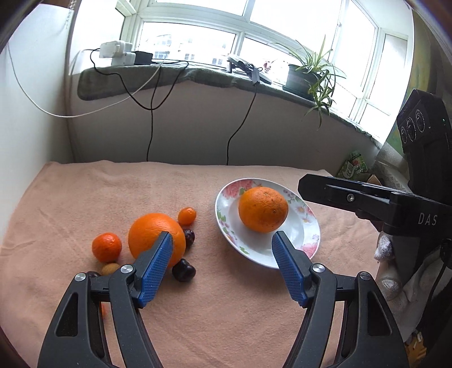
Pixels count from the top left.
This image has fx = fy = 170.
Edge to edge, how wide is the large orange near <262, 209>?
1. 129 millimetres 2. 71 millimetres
2
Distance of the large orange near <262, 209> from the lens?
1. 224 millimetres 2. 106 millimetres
1
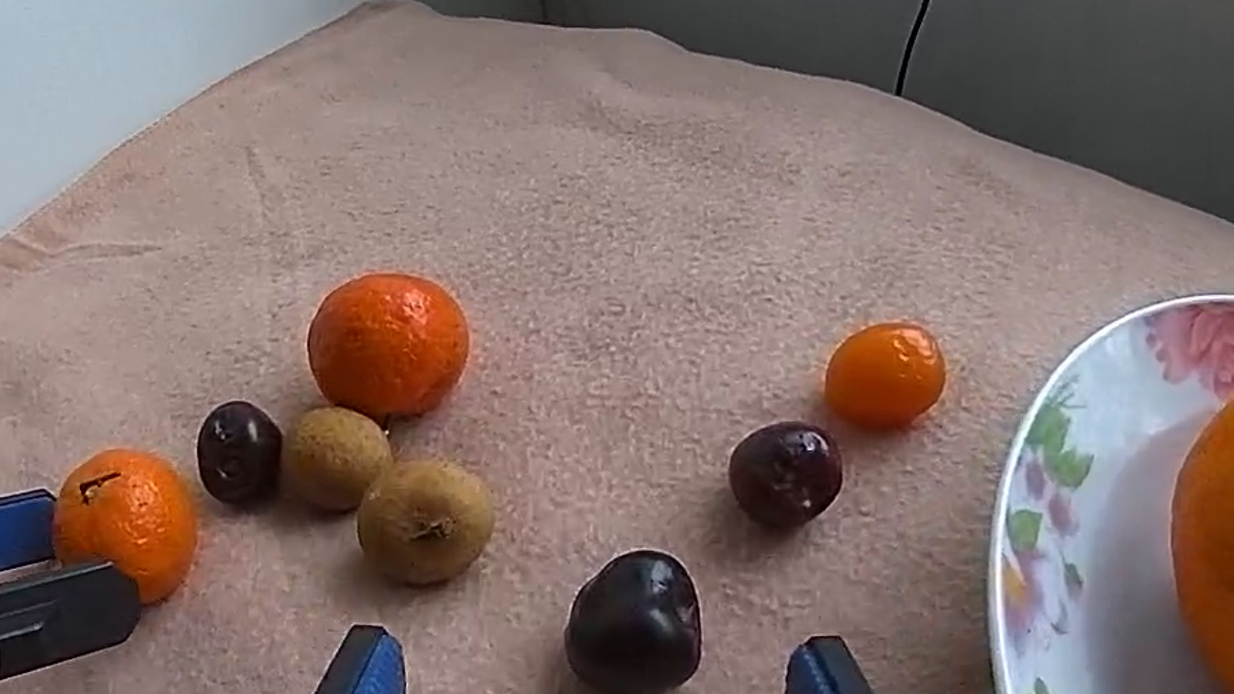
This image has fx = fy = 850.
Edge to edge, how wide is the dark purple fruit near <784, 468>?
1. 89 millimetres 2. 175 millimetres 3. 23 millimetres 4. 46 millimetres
3
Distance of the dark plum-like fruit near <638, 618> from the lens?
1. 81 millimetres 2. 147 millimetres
2
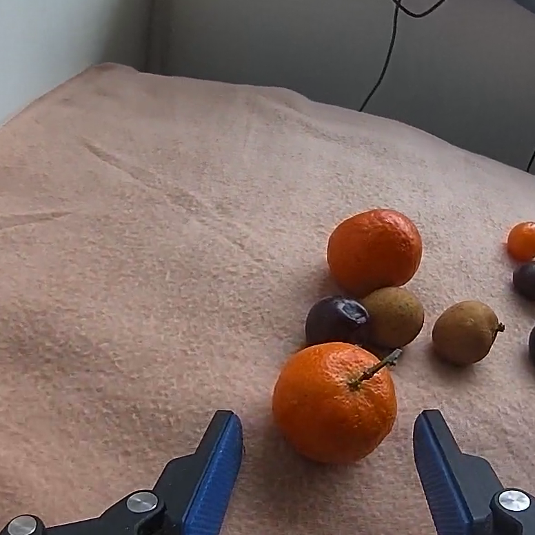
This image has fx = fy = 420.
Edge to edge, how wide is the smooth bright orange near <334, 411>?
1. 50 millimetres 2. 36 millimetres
2
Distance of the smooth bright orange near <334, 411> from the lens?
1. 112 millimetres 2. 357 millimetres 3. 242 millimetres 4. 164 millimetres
1
